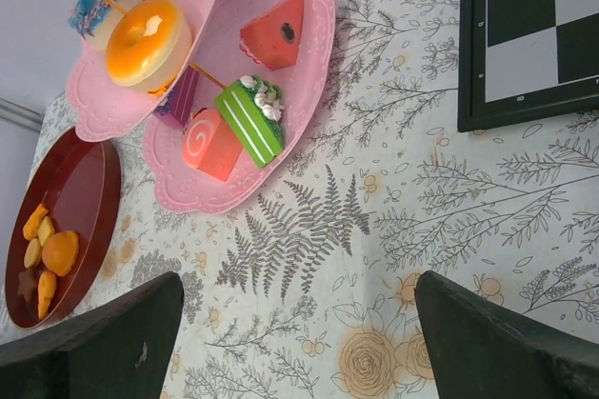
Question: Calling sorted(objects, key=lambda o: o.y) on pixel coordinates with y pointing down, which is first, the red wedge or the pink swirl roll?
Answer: the red wedge

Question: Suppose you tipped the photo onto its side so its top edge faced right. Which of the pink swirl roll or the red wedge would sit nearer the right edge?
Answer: the red wedge

